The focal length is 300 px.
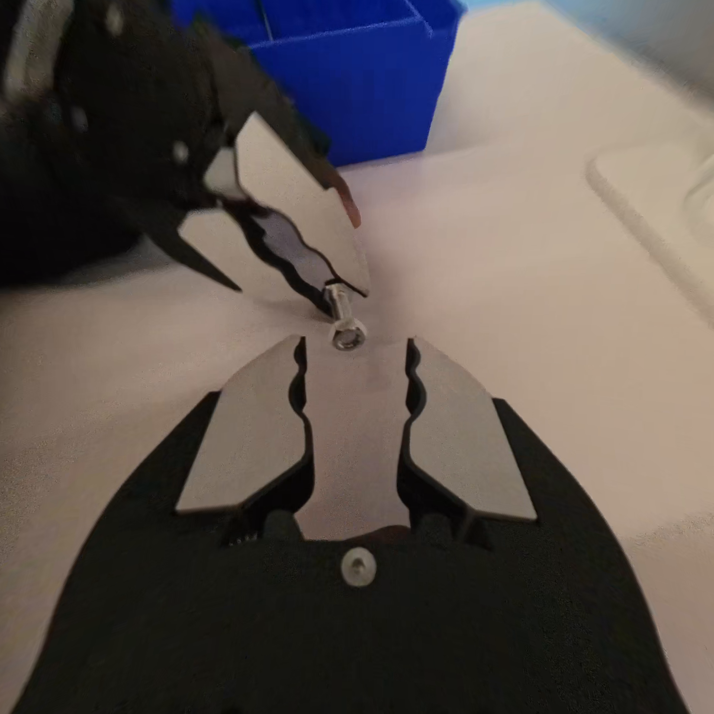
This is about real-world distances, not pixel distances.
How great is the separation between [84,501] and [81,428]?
46 mm

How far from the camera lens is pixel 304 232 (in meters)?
0.144

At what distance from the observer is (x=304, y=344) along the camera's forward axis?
12.0 cm

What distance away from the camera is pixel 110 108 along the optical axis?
0.122 metres

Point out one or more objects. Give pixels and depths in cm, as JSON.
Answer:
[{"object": "blue bin", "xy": [367, 96], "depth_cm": 24.9}, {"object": "white tabletop", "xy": [502, 309], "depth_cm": 22.8}]

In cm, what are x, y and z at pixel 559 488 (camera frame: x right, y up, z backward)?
(4.4, -2.8, -6.5)

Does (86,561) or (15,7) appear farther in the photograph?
(15,7)

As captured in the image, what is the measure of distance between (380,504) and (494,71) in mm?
507

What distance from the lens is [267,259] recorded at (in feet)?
0.513

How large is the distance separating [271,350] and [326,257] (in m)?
0.063

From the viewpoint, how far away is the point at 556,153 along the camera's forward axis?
11.91 inches

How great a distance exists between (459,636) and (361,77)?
0.324m

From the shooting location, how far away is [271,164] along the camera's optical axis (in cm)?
13.1

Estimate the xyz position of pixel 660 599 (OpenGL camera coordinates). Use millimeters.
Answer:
(156, -125, -154)

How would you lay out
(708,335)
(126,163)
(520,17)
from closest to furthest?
1. (126,163)
2. (708,335)
3. (520,17)

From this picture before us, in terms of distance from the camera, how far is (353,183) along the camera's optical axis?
29.2 cm

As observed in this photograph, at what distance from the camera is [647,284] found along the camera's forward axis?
0.769 feet

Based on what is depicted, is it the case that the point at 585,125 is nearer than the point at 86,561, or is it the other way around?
the point at 86,561
